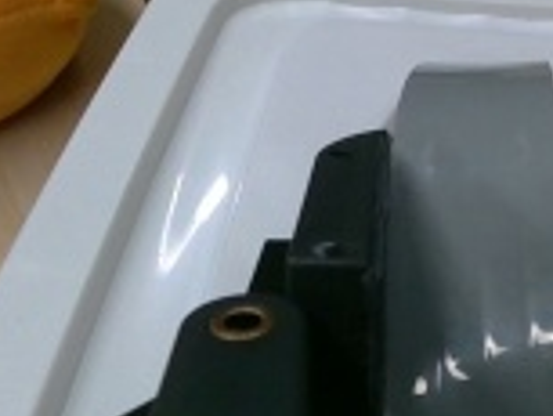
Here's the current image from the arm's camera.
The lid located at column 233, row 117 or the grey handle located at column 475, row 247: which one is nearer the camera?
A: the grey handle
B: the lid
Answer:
A
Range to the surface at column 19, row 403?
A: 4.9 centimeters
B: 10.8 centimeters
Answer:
B
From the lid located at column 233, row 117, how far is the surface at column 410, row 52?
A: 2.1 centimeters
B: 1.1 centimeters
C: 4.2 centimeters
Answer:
C
